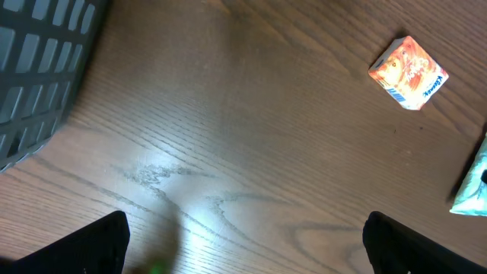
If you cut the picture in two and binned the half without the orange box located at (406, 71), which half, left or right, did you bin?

left

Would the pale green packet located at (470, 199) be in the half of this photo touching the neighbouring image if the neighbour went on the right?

yes

